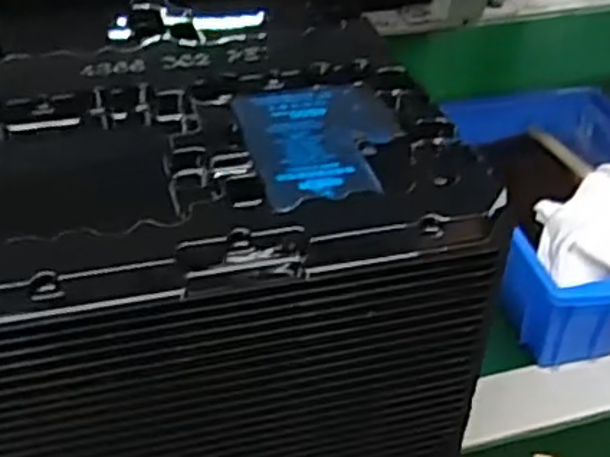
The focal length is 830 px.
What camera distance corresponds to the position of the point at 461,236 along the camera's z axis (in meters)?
0.299

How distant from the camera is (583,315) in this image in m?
0.448

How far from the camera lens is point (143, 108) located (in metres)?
0.373

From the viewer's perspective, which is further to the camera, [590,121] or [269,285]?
[590,121]

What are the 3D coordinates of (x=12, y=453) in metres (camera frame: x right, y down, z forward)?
(-0.109, 0.084, 0.306)

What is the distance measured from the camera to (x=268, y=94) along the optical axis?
0.380 m

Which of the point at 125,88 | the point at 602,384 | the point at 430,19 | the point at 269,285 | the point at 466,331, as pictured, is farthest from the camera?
the point at 430,19

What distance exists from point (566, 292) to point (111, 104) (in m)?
0.249

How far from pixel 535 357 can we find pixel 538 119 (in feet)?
0.679

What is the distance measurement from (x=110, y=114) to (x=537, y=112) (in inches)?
14.12

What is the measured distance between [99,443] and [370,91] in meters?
0.197

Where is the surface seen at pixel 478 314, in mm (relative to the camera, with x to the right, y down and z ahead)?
(68, 33, 324)

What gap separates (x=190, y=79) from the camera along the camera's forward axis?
0.371 meters

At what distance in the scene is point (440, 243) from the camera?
29.6 centimetres

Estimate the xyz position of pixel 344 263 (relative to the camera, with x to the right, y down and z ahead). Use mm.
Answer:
(14, 13, 294)

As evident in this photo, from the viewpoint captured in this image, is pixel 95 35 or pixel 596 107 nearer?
pixel 95 35

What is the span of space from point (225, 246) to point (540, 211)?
0.305m

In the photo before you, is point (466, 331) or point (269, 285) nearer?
point (269, 285)

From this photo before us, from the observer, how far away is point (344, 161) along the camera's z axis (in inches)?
13.06

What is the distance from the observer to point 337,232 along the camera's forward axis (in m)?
0.288

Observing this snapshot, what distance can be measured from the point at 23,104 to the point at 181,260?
0.130 m

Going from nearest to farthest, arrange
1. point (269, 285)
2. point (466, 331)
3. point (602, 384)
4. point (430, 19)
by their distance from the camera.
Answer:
point (269, 285)
point (466, 331)
point (602, 384)
point (430, 19)

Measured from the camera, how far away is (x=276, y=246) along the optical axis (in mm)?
286
